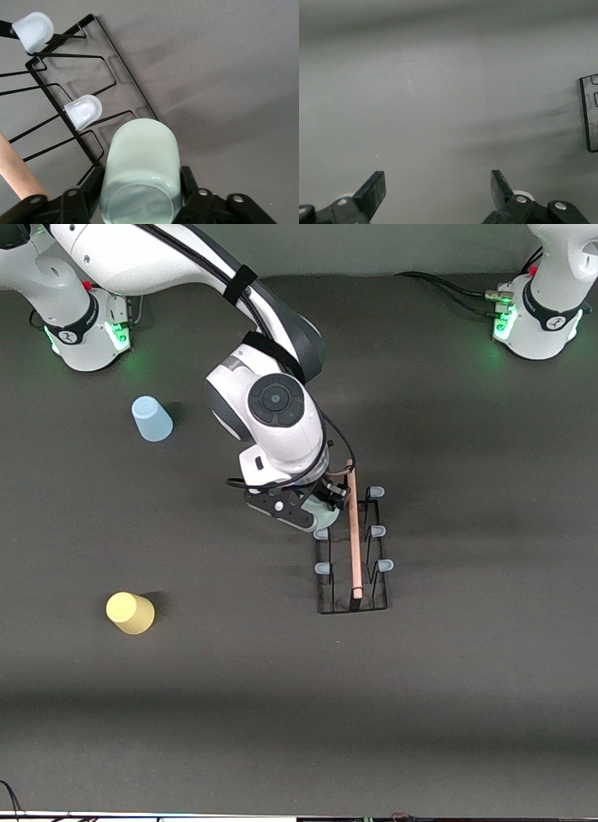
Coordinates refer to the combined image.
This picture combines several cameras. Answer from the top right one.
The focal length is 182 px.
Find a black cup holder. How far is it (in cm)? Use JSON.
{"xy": [590, 114], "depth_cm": 53.1}
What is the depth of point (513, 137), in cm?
54.8
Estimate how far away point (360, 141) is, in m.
0.565
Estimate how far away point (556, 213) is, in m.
0.091
